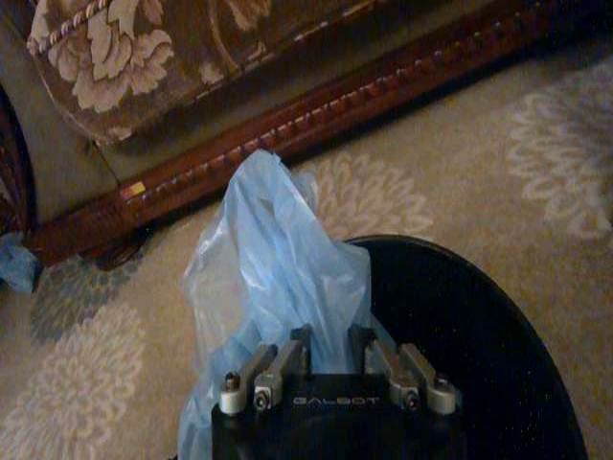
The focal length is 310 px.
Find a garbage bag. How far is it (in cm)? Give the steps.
Location: (20, 267)
Edge pixels: (20, 235), (20, 290)
Span in pixels = 290 - 235 = 55 px
True span ≈ 15.3 cm
Distance from the camera = focal length · true span / span in pixels = 310 · 15.3 / 55 = 86.2 cm
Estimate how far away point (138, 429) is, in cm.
54.0
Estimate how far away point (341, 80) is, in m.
0.65
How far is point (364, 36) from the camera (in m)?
0.61
